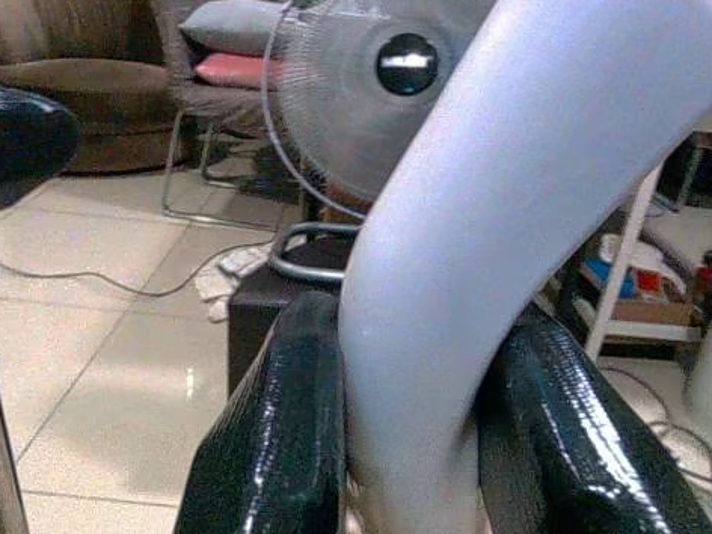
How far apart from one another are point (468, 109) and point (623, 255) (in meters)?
1.23

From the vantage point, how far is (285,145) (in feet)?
2.96

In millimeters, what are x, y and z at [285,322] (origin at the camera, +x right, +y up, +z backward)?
(-10, -7, -82)

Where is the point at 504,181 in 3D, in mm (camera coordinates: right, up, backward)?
(16, 9, -65)

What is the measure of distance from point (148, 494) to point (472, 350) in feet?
3.09

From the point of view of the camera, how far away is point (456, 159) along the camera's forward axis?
68 millimetres

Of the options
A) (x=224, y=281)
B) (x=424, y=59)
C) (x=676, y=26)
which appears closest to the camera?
(x=676, y=26)

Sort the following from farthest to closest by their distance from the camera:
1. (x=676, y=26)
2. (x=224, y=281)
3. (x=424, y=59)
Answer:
(x=224, y=281) > (x=424, y=59) > (x=676, y=26)

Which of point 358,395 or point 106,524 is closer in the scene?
point 358,395

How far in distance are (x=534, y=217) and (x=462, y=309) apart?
0.043 ft

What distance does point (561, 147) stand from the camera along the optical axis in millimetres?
64

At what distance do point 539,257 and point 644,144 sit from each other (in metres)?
0.02

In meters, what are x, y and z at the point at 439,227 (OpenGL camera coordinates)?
(0.009, 0.005, -0.068)

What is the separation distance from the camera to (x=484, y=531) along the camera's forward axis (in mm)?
91

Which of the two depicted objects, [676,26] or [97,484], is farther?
[97,484]

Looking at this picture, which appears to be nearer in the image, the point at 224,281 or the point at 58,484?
the point at 58,484

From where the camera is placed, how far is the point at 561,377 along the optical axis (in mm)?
67

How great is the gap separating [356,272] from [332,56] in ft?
2.83

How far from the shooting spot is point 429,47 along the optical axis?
84.8 centimetres

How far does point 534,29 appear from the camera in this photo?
0.209ft

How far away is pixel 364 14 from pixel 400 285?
0.89m

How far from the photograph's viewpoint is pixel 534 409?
0.07 metres

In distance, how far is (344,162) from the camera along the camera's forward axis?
0.89 meters
